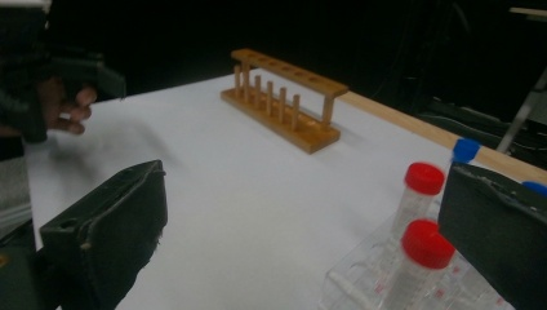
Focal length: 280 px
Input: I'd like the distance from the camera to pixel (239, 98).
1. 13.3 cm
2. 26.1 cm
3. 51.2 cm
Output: 3. 51.2 cm
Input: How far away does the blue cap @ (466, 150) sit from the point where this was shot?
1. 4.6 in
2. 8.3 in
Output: 2. 8.3 in
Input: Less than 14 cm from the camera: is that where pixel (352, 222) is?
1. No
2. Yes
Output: 1. No
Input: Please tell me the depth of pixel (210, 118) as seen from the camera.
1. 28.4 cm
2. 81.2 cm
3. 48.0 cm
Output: 3. 48.0 cm
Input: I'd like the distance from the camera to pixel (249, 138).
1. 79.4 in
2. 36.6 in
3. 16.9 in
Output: 3. 16.9 in
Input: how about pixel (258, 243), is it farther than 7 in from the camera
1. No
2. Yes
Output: 2. Yes
